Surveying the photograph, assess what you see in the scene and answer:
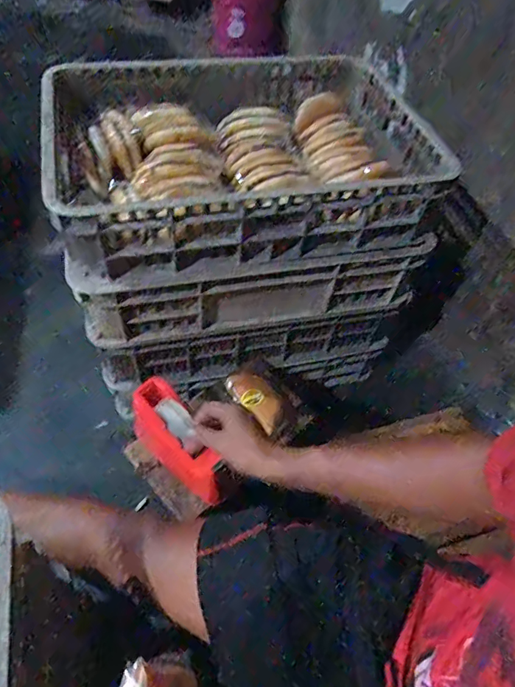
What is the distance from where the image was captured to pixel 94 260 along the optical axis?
69.0cm

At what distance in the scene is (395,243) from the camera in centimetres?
81.2

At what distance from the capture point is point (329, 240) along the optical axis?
775 millimetres

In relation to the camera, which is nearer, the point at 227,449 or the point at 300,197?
the point at 227,449

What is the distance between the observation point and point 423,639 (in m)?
0.429

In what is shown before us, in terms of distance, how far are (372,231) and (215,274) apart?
0.275m

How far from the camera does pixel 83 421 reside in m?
1.016

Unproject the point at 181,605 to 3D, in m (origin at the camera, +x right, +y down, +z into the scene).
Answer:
(-0.096, 0.328, 0.586)

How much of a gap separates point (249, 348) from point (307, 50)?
621 millimetres

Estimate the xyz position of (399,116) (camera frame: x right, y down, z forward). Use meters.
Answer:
(0.277, -0.445, 0.915)

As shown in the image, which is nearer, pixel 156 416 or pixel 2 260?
pixel 156 416

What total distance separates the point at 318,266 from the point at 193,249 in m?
0.219

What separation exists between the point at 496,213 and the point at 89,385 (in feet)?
2.738

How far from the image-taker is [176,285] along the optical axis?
0.756 m

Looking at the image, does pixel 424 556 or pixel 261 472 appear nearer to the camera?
pixel 424 556

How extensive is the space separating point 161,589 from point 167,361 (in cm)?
41.1

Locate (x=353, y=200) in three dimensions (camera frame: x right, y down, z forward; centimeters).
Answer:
(14.8, -22.1, 72.4)

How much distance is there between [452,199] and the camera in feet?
2.364

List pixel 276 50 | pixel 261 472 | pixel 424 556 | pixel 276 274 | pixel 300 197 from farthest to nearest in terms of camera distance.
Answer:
pixel 276 50, pixel 276 274, pixel 300 197, pixel 261 472, pixel 424 556

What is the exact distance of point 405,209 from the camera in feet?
2.483

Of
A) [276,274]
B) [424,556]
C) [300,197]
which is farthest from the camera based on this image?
[276,274]

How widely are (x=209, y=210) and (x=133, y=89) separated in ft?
1.297

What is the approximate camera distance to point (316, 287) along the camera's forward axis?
0.854 metres
